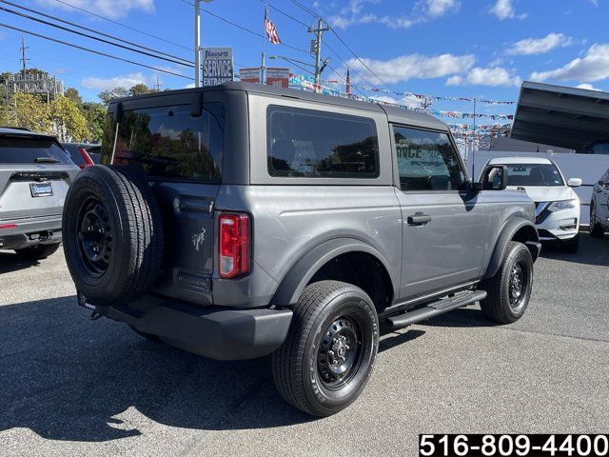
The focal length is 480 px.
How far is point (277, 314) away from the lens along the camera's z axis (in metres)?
2.70

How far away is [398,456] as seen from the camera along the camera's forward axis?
265cm

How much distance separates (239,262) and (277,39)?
22.3 metres

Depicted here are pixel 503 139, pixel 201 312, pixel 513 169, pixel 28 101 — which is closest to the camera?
pixel 201 312

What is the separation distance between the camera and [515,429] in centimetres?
293

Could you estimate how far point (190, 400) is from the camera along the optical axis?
323 centimetres

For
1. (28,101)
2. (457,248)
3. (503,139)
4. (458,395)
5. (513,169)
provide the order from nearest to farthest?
(458,395), (457,248), (513,169), (503,139), (28,101)

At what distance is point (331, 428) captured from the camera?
9.57 ft

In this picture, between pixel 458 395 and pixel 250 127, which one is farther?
pixel 458 395

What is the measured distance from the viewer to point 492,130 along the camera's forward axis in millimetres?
28172

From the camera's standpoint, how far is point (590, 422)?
3000 mm

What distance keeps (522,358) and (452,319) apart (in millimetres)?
1140

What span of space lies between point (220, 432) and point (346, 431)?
2.48 ft

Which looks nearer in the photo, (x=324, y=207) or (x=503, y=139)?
(x=324, y=207)

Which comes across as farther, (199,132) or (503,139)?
(503,139)

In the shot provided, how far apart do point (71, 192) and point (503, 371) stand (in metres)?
3.40

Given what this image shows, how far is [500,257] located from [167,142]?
10.6 ft

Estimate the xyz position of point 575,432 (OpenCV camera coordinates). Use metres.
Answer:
(1.64, 1.24, 2.90)

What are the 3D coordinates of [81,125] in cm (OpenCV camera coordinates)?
(-2442, -1130, 5241)

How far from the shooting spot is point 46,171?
6270 mm

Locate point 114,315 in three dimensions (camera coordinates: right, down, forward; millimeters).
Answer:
(-1242, 570, 3133)

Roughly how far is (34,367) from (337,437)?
2.39 meters

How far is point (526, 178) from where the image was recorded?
923 cm
